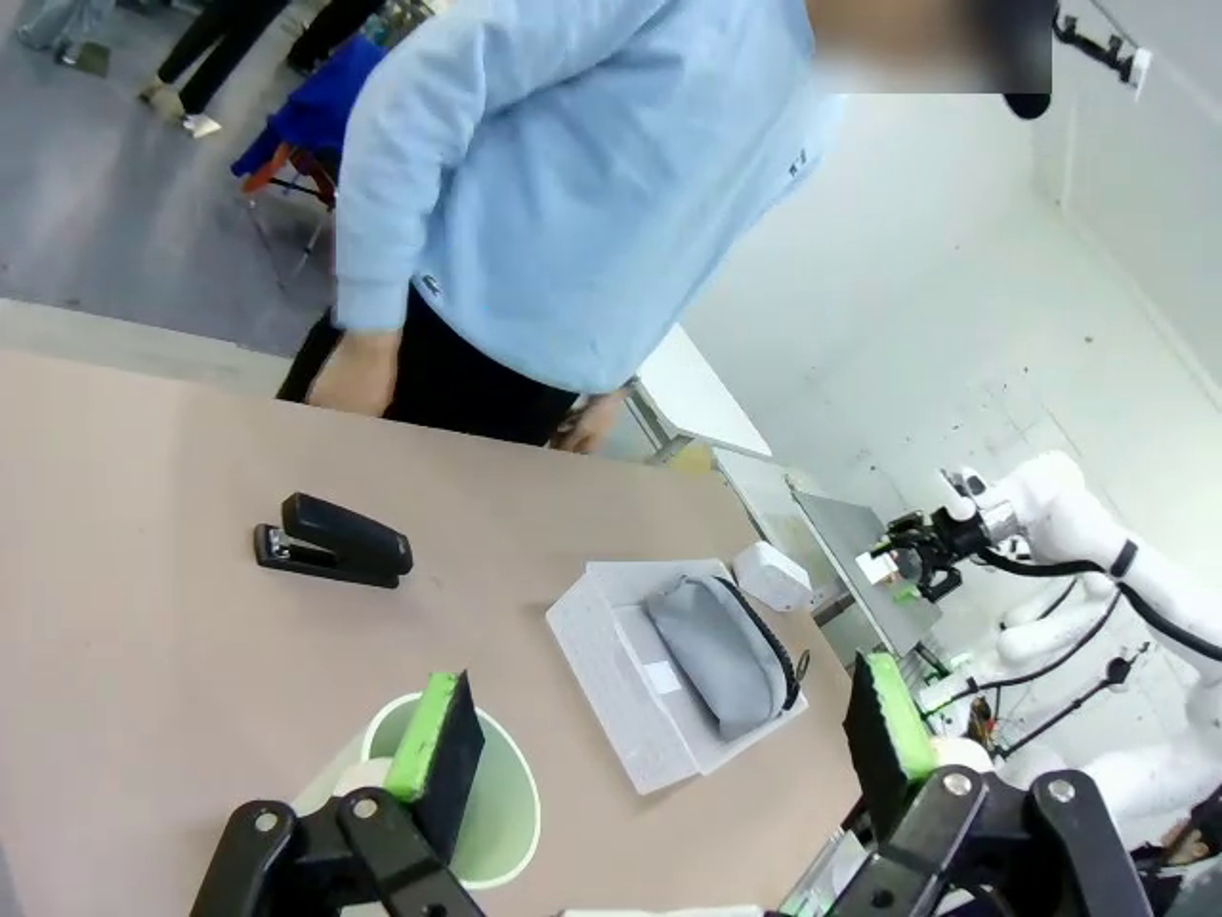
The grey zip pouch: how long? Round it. Approximately 0.19 meters.
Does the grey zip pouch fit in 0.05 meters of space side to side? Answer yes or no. No.
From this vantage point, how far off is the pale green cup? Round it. Approximately 0.29 meters.
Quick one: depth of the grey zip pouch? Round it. Approximately 0.74 meters.
